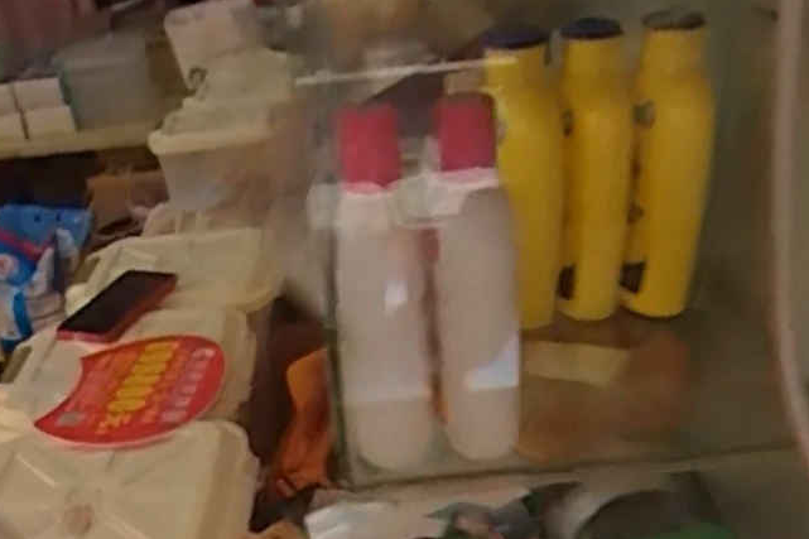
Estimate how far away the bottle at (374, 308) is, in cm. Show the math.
Edge pixels: (362, 106), (390, 469)
Actual size: about 16.4 cm
Size in pixels = sqrt((390 - 362)^2 + (469 - 106)^2) = 364 px
Focal length: about 970 px
Depth = focal length * actual size / size in pixels = 970 * 16.4 / 364 = 43.7 cm
